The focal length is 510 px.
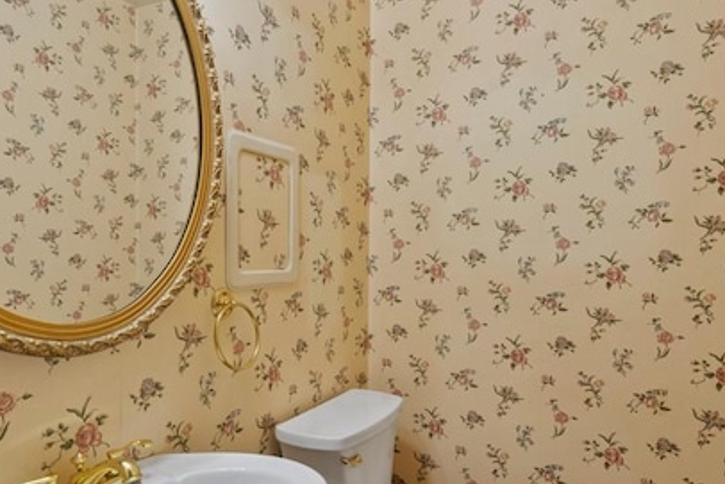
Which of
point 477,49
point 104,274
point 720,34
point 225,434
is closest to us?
point 104,274

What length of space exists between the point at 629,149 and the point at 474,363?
2.47 feet

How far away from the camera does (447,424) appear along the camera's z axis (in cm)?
160

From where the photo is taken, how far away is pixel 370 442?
4.16 feet

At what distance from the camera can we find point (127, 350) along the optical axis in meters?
0.89

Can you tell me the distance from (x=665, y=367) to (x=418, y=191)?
859 mm

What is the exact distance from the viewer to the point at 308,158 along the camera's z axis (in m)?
1.42

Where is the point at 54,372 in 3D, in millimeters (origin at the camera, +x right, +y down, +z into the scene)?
(-474, 201, 778)

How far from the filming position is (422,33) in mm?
1691

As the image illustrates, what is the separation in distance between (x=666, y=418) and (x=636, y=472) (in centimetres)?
17

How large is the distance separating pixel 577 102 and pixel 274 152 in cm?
87

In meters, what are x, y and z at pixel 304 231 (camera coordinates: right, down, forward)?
(-0.16, -0.03, 1.40)

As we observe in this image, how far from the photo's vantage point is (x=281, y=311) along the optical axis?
1.29 meters

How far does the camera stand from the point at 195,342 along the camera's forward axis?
1.03 metres

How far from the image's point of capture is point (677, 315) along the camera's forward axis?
1366 millimetres

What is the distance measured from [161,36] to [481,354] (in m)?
1.19

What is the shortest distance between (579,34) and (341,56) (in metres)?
0.69

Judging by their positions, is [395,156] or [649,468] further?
[395,156]

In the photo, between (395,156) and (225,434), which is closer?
(225,434)

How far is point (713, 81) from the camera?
1.36m

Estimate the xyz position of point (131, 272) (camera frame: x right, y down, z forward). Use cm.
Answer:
(-40, 5, 89)

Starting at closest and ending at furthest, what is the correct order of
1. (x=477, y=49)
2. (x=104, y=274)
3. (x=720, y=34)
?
(x=104, y=274)
(x=720, y=34)
(x=477, y=49)

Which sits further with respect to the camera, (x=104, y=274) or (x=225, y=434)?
(x=225, y=434)
